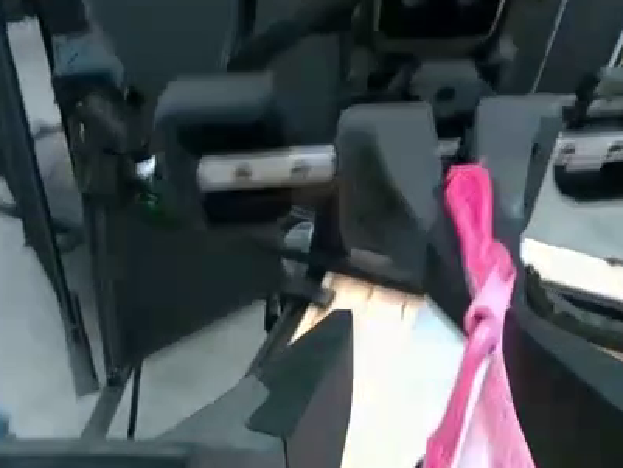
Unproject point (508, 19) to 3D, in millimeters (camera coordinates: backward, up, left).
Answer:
(-165, 74, -68)

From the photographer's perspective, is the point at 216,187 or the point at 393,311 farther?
the point at 393,311

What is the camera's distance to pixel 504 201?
5.71 inches

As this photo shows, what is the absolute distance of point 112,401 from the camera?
1356 millimetres

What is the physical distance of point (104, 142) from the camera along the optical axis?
1.789ft

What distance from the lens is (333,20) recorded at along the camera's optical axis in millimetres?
180

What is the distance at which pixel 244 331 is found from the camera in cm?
160.5

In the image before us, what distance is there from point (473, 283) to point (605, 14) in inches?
169.04

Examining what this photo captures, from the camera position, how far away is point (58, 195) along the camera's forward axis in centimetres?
201.1

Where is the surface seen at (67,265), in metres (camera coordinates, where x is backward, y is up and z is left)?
(-1.647, -0.096, 0.740)

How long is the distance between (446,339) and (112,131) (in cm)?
39.3

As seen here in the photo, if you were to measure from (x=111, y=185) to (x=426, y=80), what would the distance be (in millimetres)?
477

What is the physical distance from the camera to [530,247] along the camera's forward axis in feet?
2.02

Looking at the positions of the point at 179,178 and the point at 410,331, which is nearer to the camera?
the point at 179,178

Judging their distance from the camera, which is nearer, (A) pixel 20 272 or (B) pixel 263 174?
(B) pixel 263 174

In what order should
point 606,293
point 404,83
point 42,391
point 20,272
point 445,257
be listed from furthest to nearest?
1. point 20,272
2. point 42,391
3. point 606,293
4. point 404,83
5. point 445,257

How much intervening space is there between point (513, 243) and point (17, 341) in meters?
1.68

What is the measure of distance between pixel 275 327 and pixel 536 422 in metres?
0.39

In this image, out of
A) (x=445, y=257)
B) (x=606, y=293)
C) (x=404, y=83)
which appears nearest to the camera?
(x=445, y=257)

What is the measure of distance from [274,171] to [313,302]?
1.037ft

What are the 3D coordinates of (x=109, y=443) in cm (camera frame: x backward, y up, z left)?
(-3.6, -1.5, 1.4)

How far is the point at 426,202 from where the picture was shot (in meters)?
0.15

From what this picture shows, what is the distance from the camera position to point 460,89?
0.536 feet
